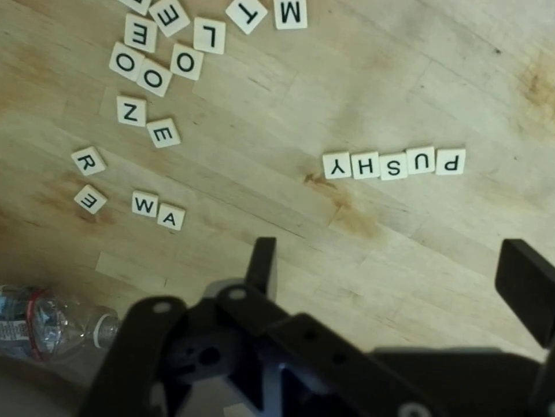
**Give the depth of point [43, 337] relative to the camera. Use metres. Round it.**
Along the camera's viewing axis, point [43, 337] is 0.36 metres out.

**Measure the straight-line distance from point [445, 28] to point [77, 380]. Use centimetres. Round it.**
Between point [445, 28] and point [77, 380], the distance is 46 centimetres.

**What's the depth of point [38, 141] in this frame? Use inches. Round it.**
From the lens, point [38, 141] is about 12 inches away.

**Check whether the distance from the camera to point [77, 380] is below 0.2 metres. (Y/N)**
N

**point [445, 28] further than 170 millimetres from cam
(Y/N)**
Y

